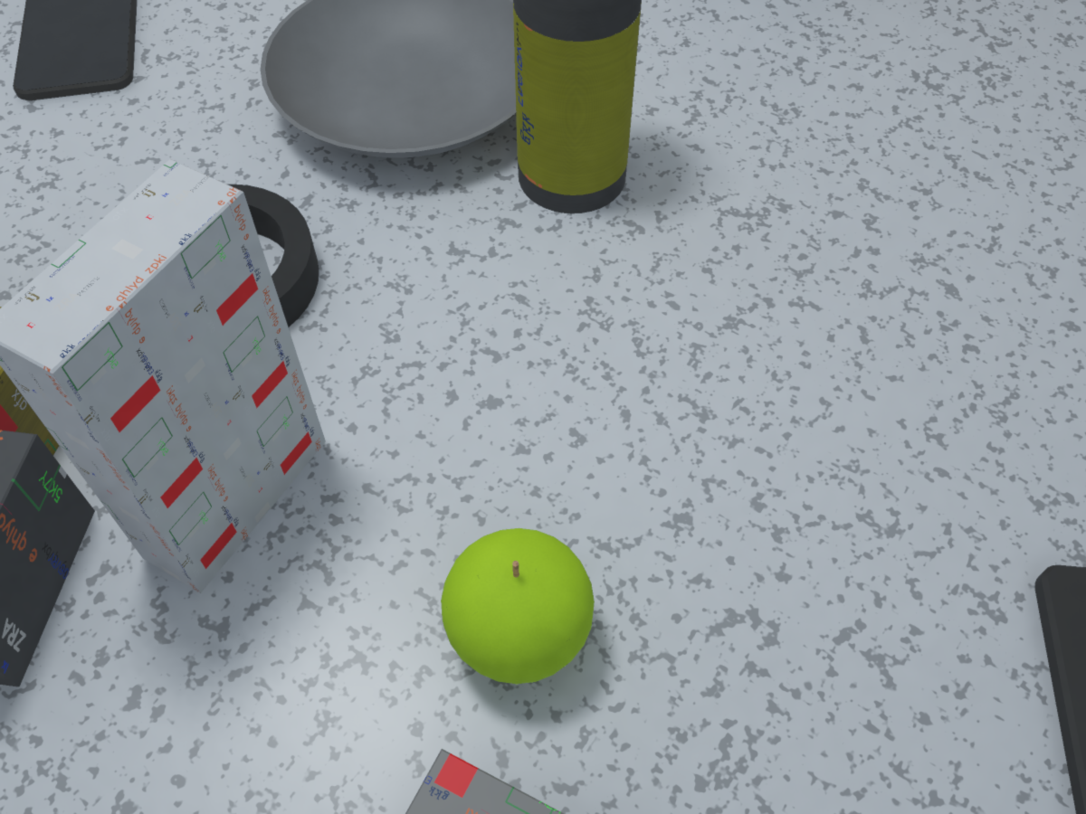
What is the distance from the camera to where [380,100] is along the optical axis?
656mm

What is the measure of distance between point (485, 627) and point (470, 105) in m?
0.38

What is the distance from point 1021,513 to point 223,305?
37.7cm

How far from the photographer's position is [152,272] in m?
0.35

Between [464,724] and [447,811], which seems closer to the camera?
[447,811]

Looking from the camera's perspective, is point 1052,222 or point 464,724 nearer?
point 464,724

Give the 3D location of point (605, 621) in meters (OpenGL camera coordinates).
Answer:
(0.028, -0.097, -0.461)

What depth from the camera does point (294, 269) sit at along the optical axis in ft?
1.80

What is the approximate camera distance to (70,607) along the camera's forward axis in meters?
0.47

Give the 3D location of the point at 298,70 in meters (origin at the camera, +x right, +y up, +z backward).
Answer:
(-0.156, 0.215, -0.653)

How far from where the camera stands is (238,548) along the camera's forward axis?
18.95 inches

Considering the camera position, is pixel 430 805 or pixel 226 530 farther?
pixel 226 530

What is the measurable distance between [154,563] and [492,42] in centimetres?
40.1

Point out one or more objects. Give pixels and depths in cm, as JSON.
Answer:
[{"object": "box", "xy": [168, 371], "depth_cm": 37.9}]

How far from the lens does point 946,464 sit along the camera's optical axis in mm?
507

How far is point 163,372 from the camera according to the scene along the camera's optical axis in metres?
0.38

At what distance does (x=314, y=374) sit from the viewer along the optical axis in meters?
0.54

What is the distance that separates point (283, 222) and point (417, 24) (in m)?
0.21
